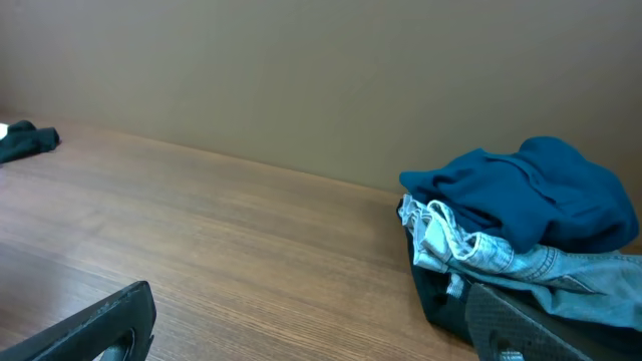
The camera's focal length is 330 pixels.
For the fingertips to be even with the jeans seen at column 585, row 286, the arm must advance 0.184 metres.
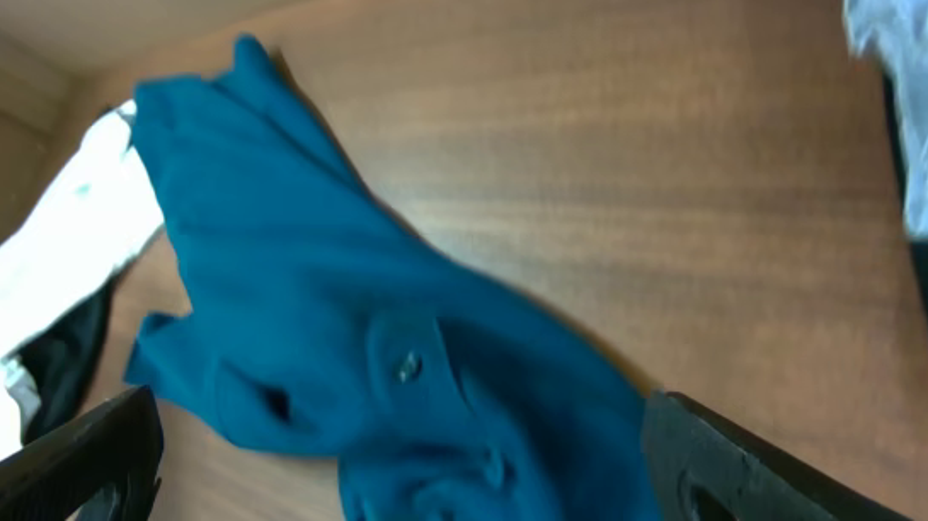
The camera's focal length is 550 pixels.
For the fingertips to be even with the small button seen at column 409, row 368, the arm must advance 0.107 metres.
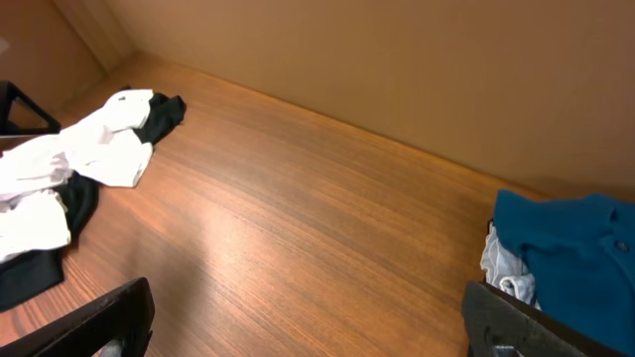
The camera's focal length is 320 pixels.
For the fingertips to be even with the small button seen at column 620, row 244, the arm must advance 0.191 metres.
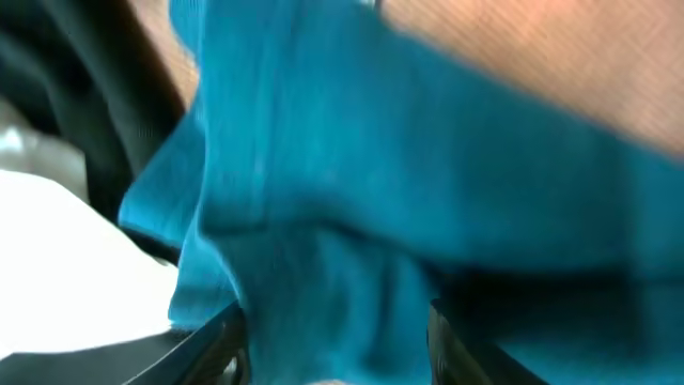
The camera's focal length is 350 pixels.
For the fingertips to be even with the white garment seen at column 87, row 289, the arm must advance 0.042 metres.
